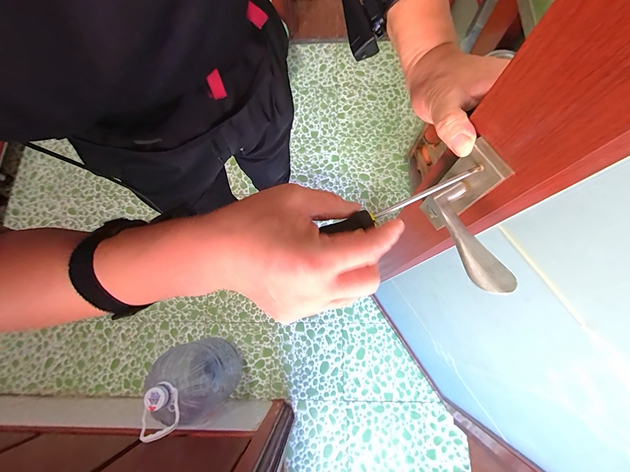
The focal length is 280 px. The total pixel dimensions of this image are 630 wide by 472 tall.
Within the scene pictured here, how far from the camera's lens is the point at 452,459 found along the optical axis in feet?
3.308

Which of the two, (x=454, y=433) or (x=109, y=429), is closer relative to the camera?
(x=109, y=429)

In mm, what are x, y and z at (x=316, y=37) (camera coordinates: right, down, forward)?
(6, -1026, 1457)

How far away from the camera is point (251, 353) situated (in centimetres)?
114.7

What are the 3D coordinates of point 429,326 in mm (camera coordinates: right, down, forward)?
(279, 220, 689)

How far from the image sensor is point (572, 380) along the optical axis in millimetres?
312

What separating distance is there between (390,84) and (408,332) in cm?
116.8

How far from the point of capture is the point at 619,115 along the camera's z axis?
148mm

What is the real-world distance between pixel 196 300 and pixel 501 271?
1180 mm

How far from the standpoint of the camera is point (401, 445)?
3.388ft

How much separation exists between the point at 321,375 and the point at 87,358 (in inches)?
35.71

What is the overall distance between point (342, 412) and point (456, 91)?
1.143 m

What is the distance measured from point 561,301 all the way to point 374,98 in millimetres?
1350

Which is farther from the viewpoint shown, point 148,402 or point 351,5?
point 148,402

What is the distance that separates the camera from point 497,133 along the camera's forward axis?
22.1 cm

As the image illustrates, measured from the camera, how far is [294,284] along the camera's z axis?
0.191 metres

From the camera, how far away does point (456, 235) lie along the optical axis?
26.6 cm

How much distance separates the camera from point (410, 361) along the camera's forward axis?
111.5cm

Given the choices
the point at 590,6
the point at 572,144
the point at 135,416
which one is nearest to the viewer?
the point at 590,6

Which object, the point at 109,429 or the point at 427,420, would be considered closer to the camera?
the point at 109,429

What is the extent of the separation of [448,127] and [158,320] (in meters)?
1.284

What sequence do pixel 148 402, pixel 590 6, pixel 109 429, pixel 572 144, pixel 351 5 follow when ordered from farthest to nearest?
1. pixel 109 429
2. pixel 148 402
3. pixel 351 5
4. pixel 572 144
5. pixel 590 6

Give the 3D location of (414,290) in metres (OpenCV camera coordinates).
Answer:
(0.225, 0.124, 0.642)
